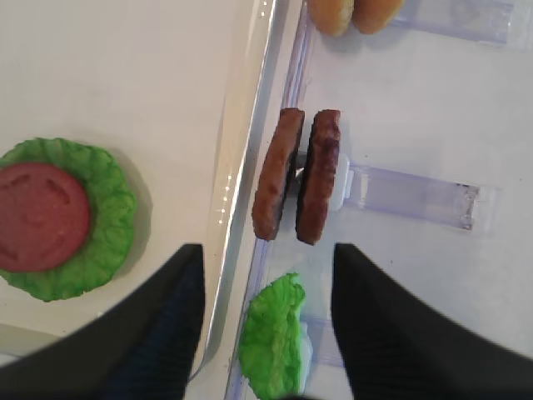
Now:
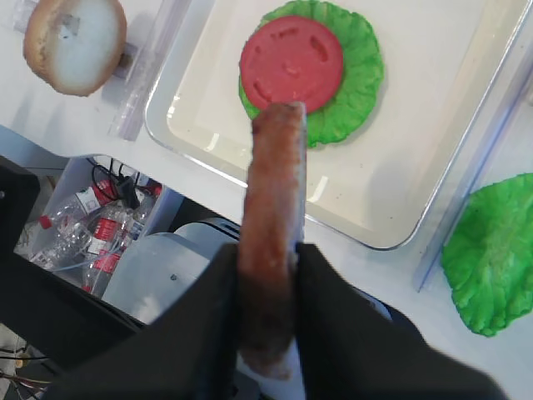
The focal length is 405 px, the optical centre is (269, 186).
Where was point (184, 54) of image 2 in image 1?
out of view
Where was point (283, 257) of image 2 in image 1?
moved
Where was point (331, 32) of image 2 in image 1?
[71, 168]
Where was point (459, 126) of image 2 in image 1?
[229, 231]
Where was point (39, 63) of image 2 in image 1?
out of view
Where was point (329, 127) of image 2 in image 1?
[91, 270]
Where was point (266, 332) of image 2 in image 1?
moved
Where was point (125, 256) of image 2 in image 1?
out of view
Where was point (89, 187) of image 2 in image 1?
out of view
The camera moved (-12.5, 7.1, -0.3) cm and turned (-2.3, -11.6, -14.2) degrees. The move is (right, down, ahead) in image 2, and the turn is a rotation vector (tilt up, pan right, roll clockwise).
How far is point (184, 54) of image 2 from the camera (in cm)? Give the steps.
In image 1: out of view, so can't triangulate
Estimated depth ≈ 37.3 cm
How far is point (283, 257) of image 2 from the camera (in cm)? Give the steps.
In image 1: it moved, so can't triangulate
Estimated depth ≈ 9.9 cm
